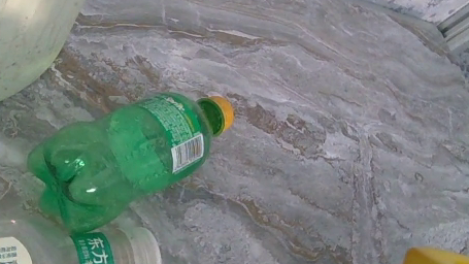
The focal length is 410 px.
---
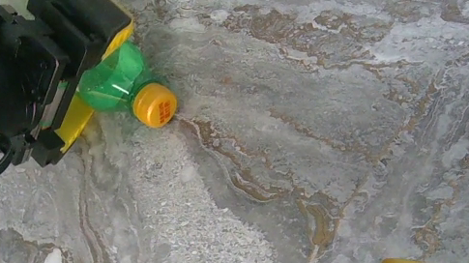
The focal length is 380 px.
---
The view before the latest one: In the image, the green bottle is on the left.
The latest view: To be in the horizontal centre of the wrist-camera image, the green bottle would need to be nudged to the right.
